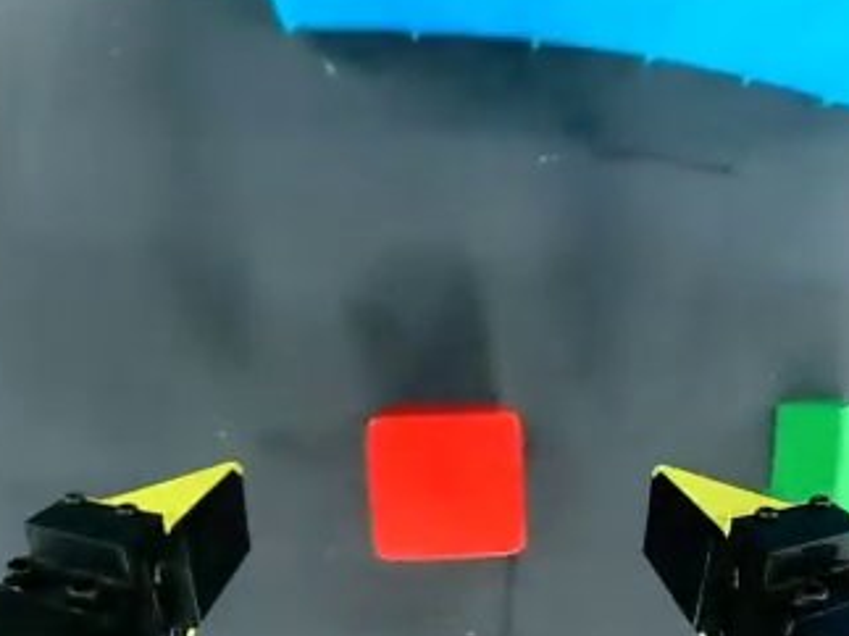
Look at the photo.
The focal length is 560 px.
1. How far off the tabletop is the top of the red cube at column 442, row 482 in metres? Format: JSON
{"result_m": 0.03}
